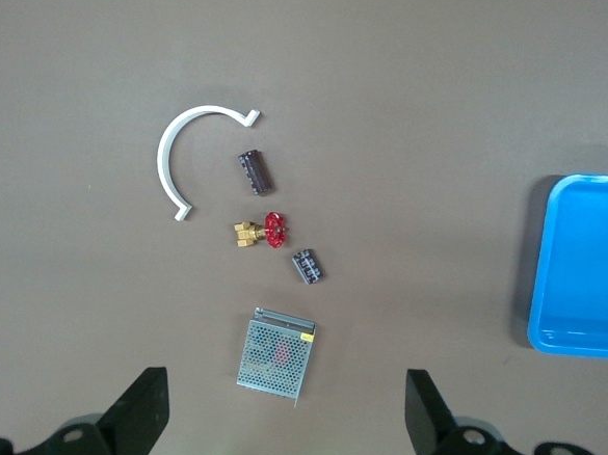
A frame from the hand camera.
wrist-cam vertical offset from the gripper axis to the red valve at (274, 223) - Up 2in
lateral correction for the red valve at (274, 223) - Left
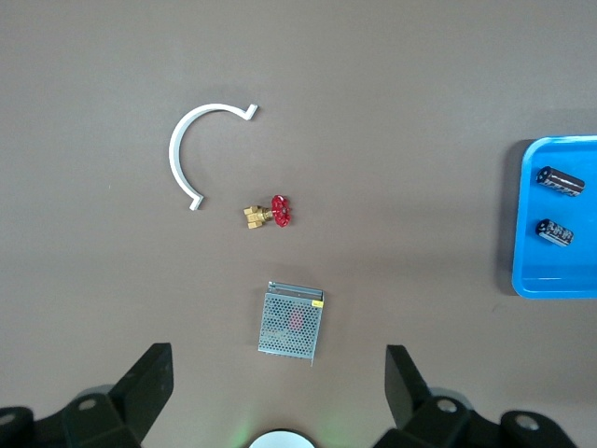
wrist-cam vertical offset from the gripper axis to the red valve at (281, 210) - Up 2in
